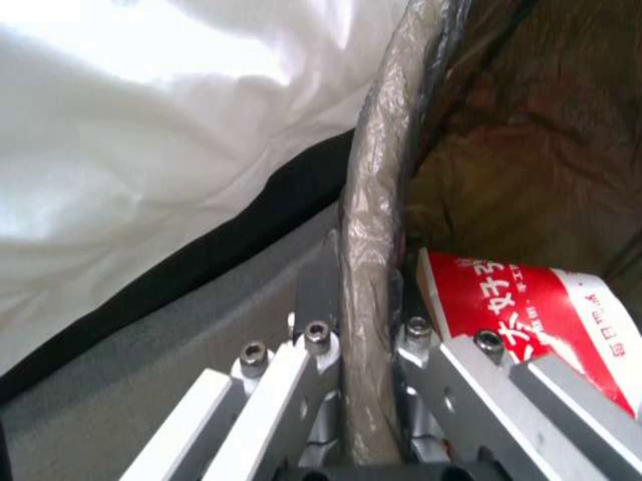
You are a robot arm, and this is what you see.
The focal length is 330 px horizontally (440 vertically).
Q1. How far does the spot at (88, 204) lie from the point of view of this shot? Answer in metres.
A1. 0.205

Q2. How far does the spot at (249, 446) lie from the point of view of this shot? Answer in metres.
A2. 0.068

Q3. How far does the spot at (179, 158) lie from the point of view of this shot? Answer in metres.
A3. 0.234

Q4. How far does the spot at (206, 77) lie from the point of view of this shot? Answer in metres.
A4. 0.221

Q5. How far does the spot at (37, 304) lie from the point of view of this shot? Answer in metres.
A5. 0.229

